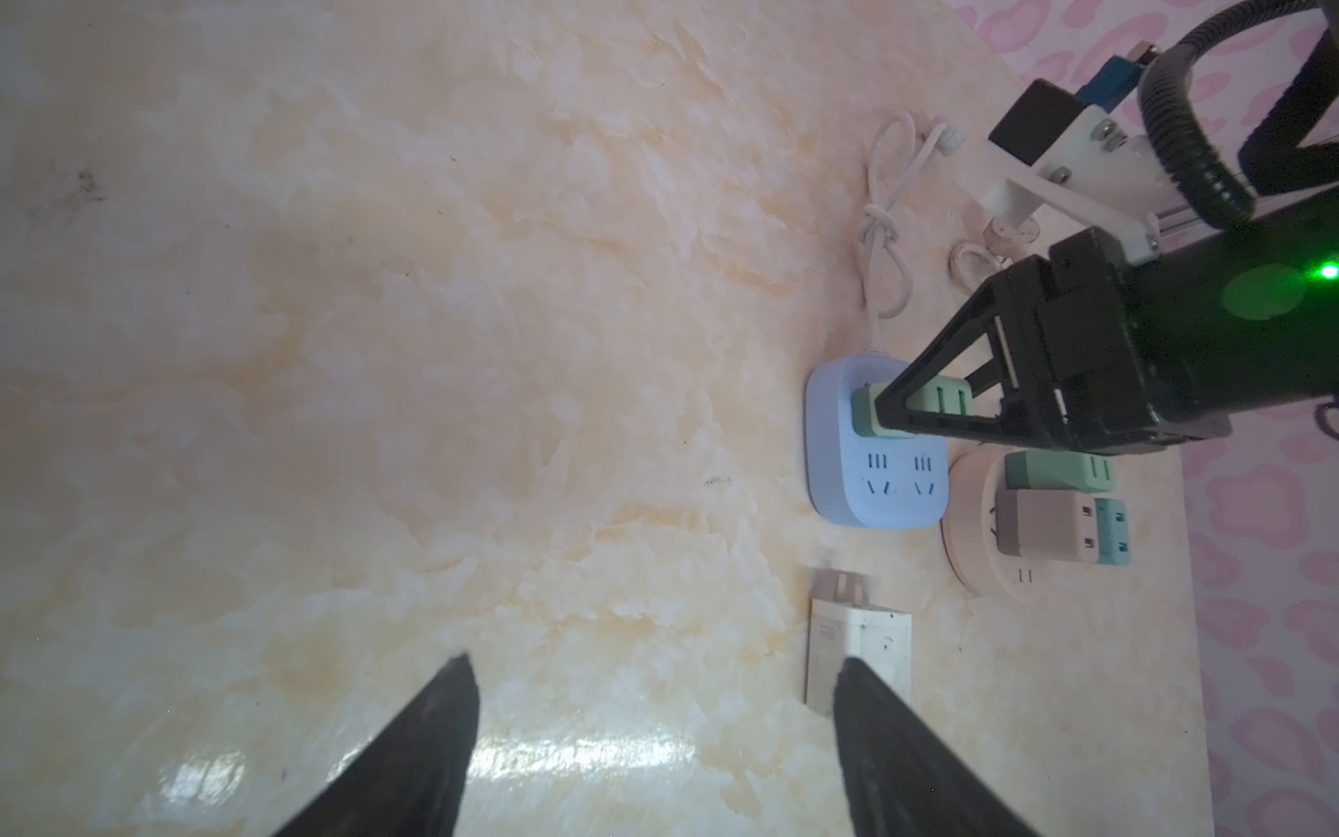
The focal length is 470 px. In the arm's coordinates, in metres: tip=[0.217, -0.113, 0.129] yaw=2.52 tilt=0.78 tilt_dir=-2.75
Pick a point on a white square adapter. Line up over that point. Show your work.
White square adapter: pixel (856, 636)
Going straight down, the gripper lands at: (511, 592)
Gap right in the picture ≈ 0.175 m
Gap up in the picture ≈ -0.031 m
Picture right, in the arm's axes = (cos(yaw), sin(yaw)) = (cos(2.52), sin(2.52)) = (-0.813, 0.582)
Picture up, in the arm's axes = (-sin(yaw), cos(yaw)) = (-0.582, -0.813)
Move = gap right × picture right + gap up × picture up = 0.175 × (-0.813, 0.582) + (-0.031) × (-0.582, -0.813) = (-0.124, 0.127) m
Target = tip + move = (0.217, -0.113) + (-0.124, 0.127) = (0.093, 0.014) m
Length of the move = √((-0.124)² + 0.127²) = 0.177 m
Lined up before moving (within 0.02 m)? 0.177 ≥ 0.02, so no
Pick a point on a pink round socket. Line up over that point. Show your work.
Pink round socket: pixel (972, 520)
Going straight down, the gripper lands at: (511, 592)
Gap right in the picture ≈ 0.306 m
Gap up in the picture ≈ 0.024 m
Picture right, in the arm's axes = (cos(yaw), sin(yaw)) = (cos(2.52), sin(2.52)) = (-0.813, 0.582)
Picture up, in the arm's axes = (-sin(yaw), cos(yaw)) = (-0.582, -0.813)
Move = gap right × picture right + gap up × picture up = 0.306 × (-0.813, 0.582) + 0.024 × (-0.582, -0.813) = (-0.263, 0.159) m
Target = tip + move = (0.217, -0.113) + (-0.263, 0.159) = (-0.046, 0.046) m
Length of the move = √((-0.263)² + 0.159²) = 0.307 m
Lined up before moving (within 0.02 m)? 0.307 ≥ 0.02, so no
